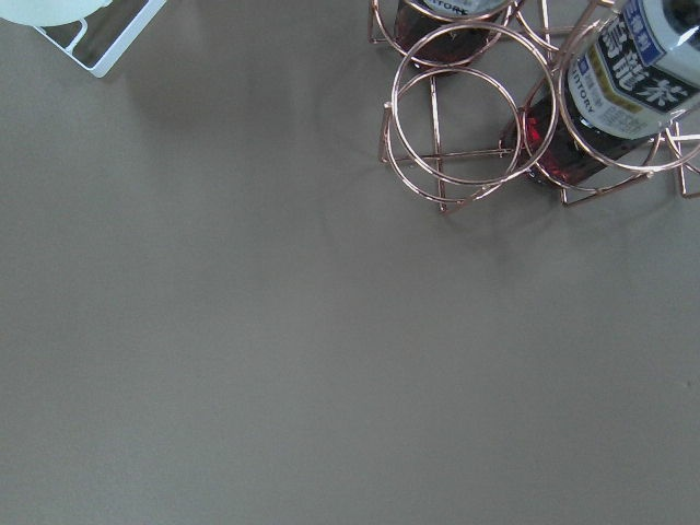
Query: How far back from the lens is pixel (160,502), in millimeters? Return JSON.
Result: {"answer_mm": 366}
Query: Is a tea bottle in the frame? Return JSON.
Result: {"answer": true}
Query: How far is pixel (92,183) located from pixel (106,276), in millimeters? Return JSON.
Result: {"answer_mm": 70}
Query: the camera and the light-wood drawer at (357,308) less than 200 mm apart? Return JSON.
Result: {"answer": null}
